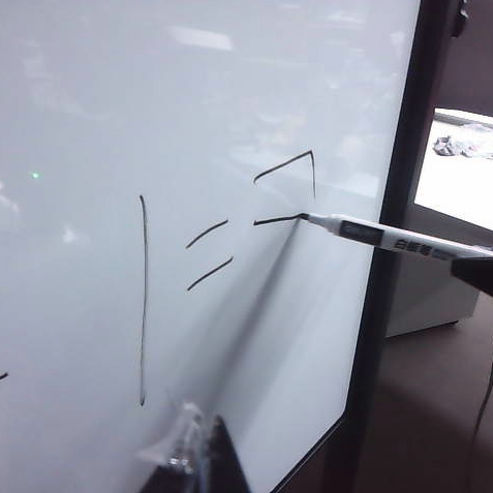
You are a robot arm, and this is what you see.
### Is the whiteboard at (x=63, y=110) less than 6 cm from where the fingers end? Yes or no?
no

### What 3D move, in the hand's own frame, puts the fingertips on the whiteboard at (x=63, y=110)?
left: 6.2 cm; up: 3.8 cm; forward: 11.4 cm

